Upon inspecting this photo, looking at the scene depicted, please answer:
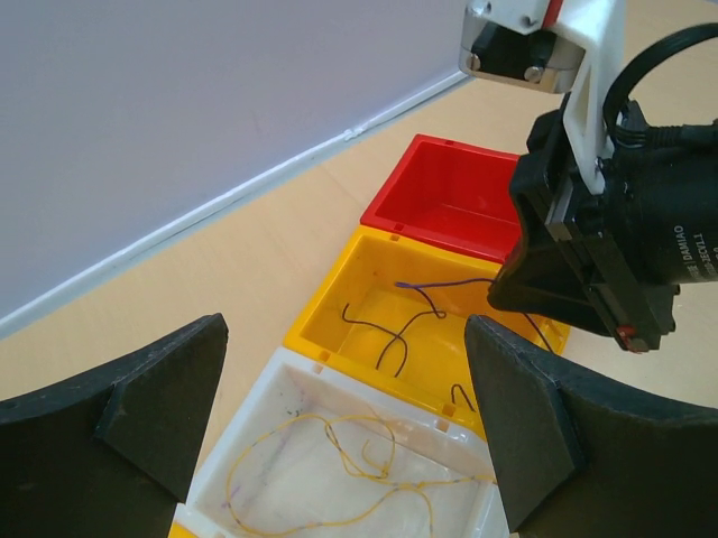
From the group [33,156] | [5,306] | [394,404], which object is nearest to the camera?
[394,404]

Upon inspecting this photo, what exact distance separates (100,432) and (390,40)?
0.542 meters

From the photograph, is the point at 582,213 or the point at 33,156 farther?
the point at 33,156

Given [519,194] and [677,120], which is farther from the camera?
[677,120]

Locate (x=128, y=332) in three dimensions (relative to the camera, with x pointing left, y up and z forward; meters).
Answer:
(0.230, -0.056, 0.429)

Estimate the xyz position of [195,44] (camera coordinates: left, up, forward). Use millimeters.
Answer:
(154, 215, 403)

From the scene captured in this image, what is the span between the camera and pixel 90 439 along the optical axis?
7.8 centimetres

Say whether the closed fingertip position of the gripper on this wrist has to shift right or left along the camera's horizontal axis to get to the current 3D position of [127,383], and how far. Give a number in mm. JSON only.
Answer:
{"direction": "left", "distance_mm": 42}

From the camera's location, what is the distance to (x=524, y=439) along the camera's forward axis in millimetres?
100

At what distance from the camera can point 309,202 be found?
0.497 metres

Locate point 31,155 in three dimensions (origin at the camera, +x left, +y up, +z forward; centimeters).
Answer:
(29.5, 10.7, 38.8)

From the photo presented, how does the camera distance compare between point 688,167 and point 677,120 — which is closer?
point 688,167

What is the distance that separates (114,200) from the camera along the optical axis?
1.499ft

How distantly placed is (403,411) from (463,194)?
0.250m

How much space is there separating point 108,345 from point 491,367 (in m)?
0.413

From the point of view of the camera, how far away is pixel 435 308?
0.390 metres

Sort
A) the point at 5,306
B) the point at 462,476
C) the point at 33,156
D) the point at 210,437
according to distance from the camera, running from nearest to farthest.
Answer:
the point at 462,476 → the point at 210,437 → the point at 33,156 → the point at 5,306

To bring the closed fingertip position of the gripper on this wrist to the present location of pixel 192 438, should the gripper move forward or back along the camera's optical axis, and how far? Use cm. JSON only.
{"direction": "back", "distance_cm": 2.7}

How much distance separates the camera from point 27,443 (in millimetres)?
63

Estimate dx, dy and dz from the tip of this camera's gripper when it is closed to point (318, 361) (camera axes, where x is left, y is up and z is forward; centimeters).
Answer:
(2.4, -4.2, 14.9)

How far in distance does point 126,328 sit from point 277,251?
6.58 inches

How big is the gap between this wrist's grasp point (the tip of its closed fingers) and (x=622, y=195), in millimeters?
107

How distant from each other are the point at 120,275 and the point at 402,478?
0.365 metres

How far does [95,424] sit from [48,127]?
1.344ft

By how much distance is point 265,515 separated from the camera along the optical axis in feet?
1.030

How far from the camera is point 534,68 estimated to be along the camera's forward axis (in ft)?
0.450

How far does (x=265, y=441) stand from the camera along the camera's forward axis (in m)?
0.314
